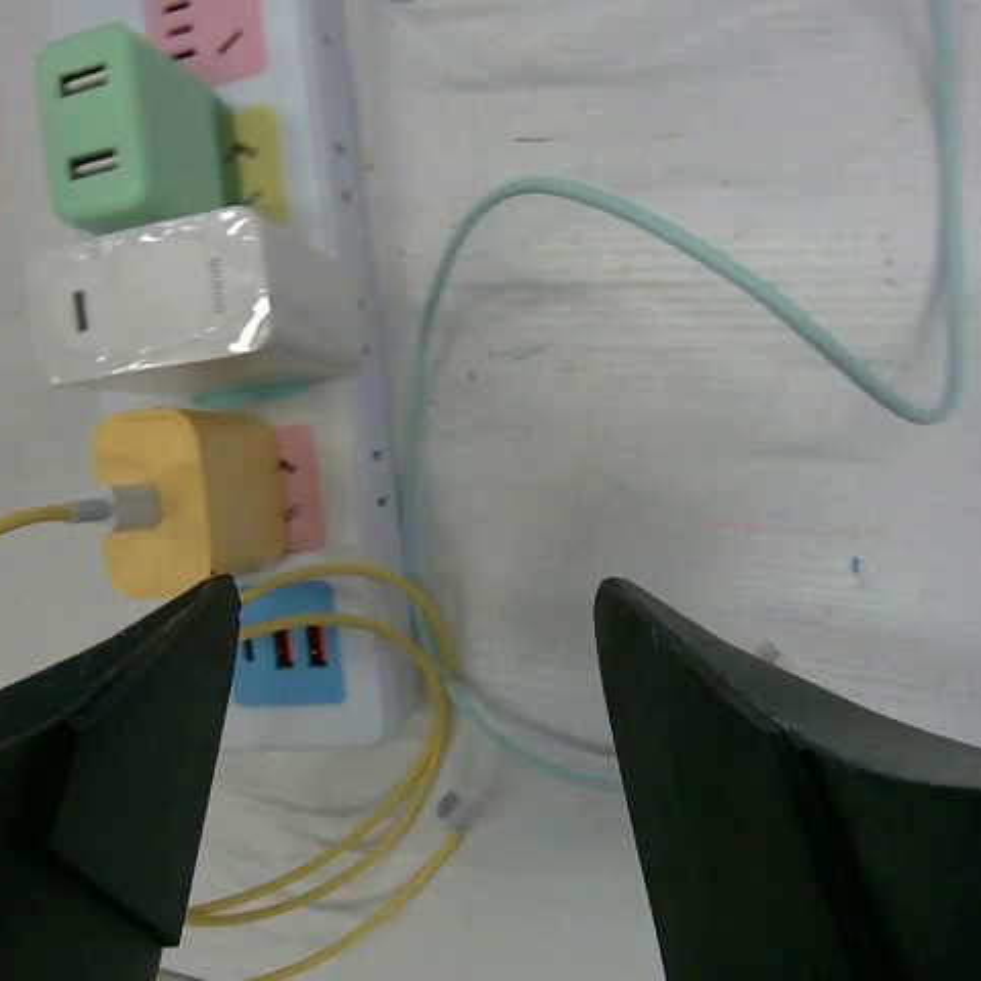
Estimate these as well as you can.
Q1. Which way should the gripper move sideways to get away from the white charger, left or right?
A1. Right

Q2. Closer to the gripper's fingertips: the yellow plug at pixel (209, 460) or the power strip?
A2. The yellow plug

